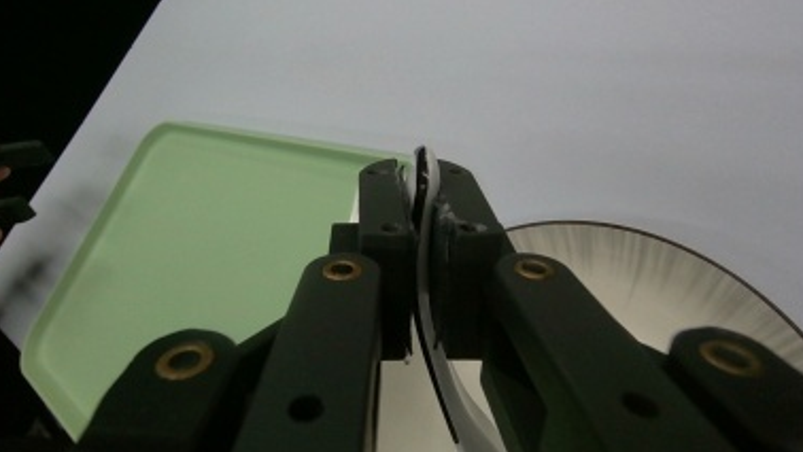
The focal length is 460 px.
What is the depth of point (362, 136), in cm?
33.5
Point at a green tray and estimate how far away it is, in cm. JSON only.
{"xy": [228, 200], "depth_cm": 38.0}
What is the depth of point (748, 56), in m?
0.224
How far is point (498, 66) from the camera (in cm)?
30.0
